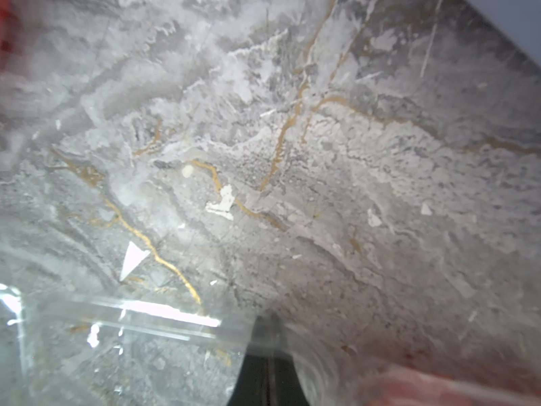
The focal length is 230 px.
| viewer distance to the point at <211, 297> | 10 centimetres |
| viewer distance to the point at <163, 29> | 9 centimetres |
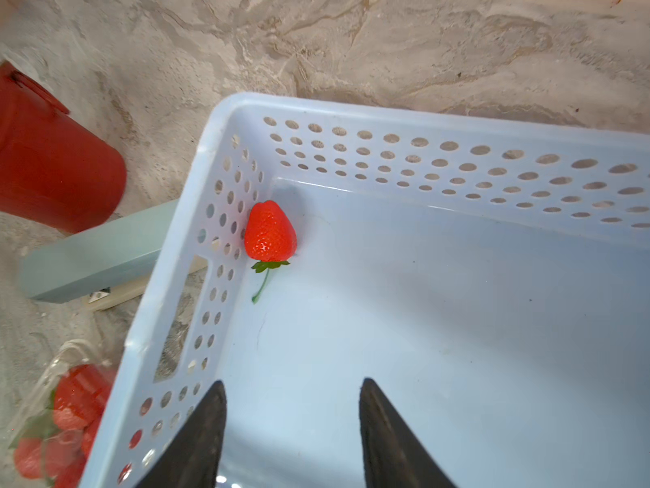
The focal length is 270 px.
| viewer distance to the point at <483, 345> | 19 centimetres |
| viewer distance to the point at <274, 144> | 19 centimetres |
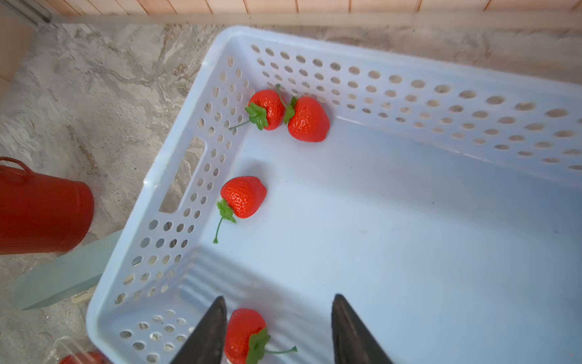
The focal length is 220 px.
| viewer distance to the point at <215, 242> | 24 centimetres |
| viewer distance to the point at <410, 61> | 15 centimetres |
